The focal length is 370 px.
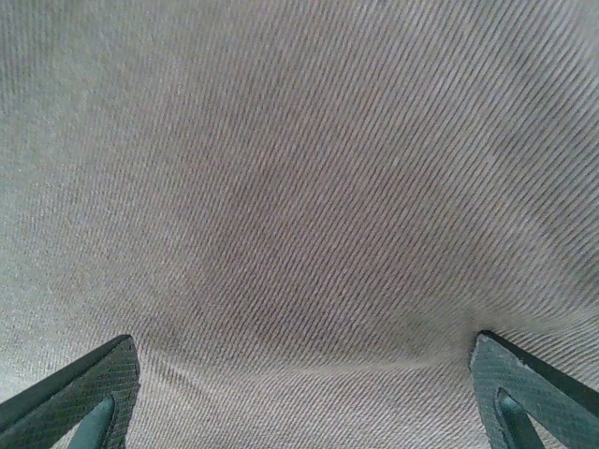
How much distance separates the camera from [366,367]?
0.346 feet

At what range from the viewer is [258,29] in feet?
0.269

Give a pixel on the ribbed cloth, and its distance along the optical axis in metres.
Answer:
[300, 206], 0.094 metres

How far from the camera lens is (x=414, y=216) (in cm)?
8.9

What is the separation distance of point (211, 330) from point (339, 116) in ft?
0.242

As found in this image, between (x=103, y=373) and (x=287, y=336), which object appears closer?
(x=103, y=373)

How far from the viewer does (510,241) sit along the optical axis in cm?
8.6

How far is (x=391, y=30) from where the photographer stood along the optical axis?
77mm

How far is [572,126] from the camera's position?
0.075m

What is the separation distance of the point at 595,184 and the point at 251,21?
0.083 meters

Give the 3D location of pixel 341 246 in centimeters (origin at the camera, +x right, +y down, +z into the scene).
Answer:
(1.1, 0.5, 9.5)

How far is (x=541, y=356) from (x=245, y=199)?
0.285 feet

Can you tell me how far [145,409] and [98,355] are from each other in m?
0.064

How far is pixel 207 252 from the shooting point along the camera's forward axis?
10.4 cm

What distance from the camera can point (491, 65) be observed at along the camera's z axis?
0.075 metres

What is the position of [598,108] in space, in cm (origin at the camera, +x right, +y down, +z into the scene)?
(6.1, -2.4, 7.4)

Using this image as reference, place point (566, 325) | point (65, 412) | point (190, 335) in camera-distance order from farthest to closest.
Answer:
point (190, 335) → point (566, 325) → point (65, 412)

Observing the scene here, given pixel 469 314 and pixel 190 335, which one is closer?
pixel 469 314
